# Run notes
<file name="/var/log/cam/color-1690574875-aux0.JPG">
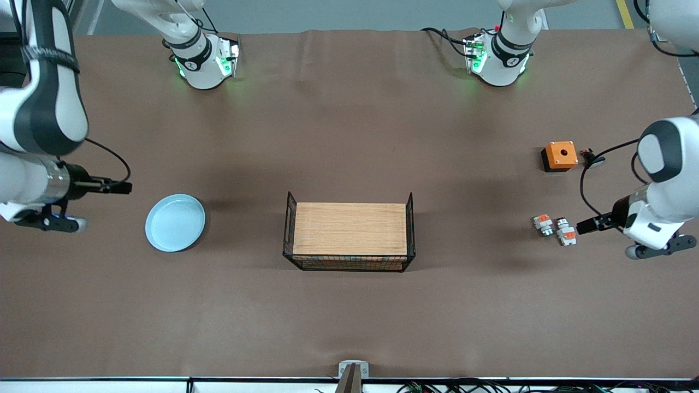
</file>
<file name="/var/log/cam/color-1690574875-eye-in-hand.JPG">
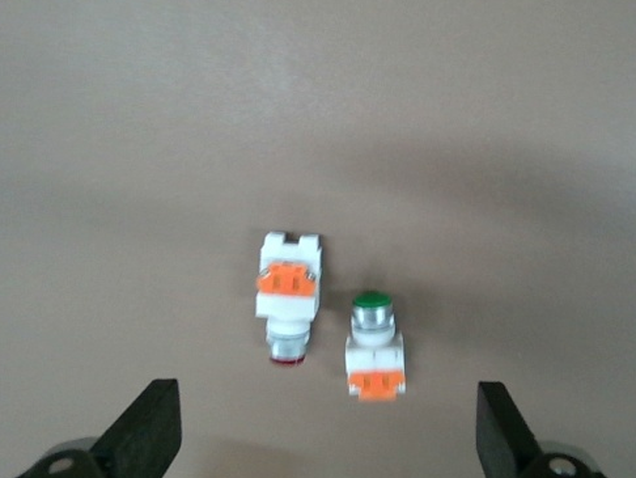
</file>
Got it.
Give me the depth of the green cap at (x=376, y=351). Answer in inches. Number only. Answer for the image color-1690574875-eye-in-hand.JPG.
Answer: 12.6
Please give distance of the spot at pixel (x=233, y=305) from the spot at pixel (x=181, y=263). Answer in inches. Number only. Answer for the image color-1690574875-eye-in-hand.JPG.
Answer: 1.8
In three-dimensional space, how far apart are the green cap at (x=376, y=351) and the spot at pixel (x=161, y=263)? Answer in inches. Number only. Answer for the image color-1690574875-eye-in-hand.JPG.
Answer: 6.1
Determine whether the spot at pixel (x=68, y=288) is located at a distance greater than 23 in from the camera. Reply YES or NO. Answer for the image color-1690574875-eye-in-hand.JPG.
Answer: NO.
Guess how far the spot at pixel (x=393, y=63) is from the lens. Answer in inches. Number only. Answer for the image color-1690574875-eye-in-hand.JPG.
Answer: 11.9
